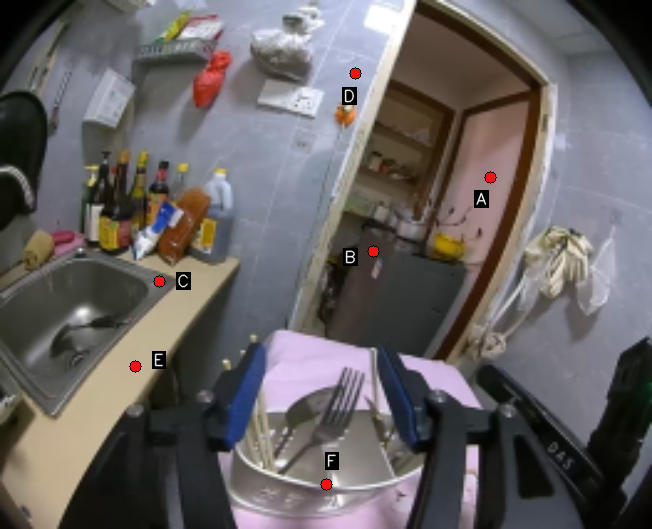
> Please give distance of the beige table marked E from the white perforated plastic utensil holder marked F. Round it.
~12 inches
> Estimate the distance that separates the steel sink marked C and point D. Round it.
~30 inches
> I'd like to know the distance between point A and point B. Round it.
~34 inches
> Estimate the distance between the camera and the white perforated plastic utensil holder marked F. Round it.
~5 inches
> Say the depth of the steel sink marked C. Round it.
~18 inches
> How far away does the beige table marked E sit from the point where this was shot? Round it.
~11 inches
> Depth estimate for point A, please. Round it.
~45 inches
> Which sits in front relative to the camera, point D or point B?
point D
